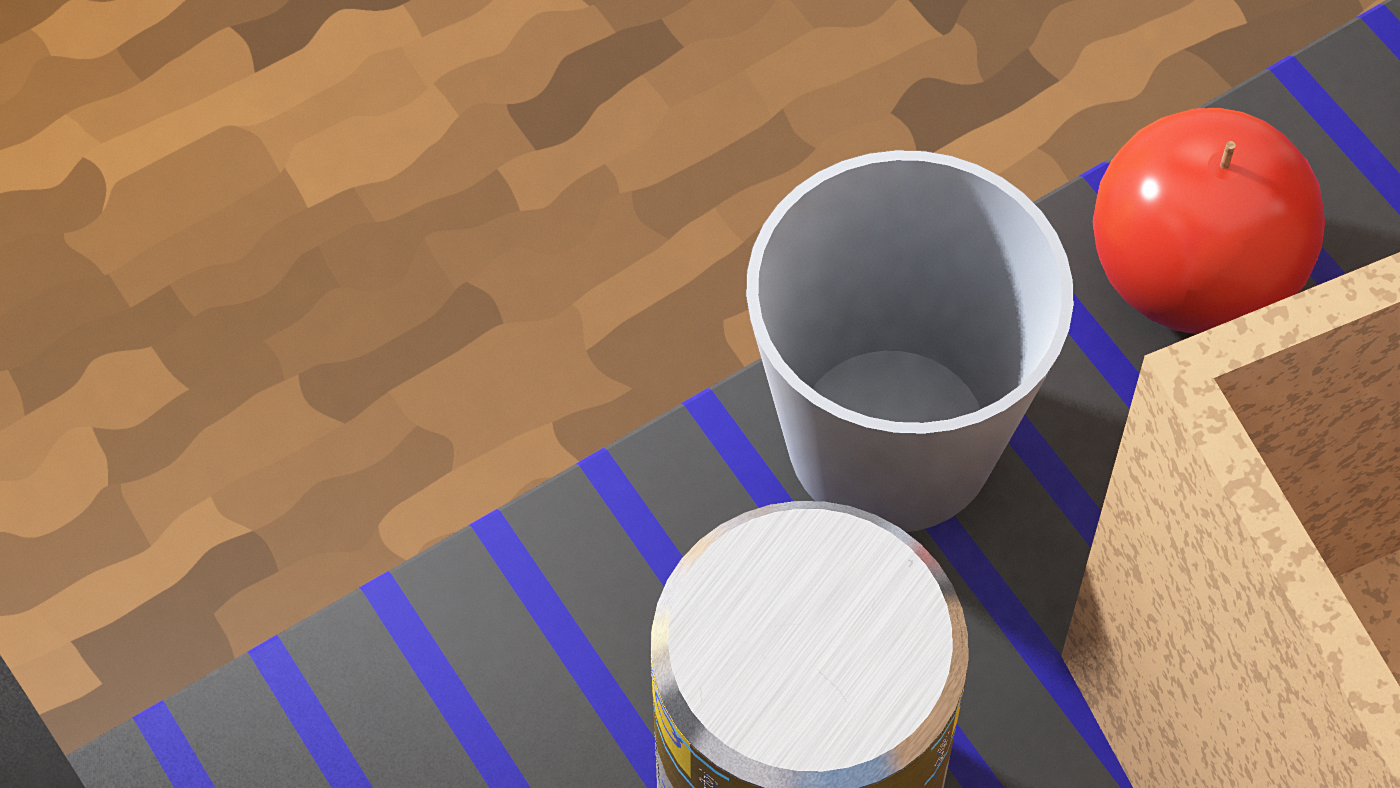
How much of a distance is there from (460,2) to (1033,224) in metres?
1.256

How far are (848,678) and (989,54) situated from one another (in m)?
1.321

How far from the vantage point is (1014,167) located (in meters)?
1.891

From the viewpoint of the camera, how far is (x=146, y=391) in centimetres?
181.4

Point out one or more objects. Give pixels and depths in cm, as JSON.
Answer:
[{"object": "can", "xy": [807, 656], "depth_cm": 65.9}]

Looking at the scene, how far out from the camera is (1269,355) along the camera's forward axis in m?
0.628

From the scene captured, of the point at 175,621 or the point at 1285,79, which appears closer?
the point at 1285,79

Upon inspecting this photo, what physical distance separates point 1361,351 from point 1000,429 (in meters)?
0.114

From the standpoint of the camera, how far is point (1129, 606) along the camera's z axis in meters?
0.704

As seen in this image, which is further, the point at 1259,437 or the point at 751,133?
the point at 751,133

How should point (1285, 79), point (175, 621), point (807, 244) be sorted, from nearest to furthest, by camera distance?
point (807, 244) → point (1285, 79) → point (175, 621)

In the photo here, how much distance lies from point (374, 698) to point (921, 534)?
0.157m

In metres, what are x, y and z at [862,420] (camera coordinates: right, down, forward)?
(0.041, 0.007, 0.716)

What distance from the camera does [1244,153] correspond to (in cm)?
78.4

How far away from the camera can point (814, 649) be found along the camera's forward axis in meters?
0.660

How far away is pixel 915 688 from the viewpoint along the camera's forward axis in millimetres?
655

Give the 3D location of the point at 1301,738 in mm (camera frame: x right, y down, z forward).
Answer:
(132, 75, 624)

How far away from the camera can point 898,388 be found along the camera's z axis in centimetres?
81.2
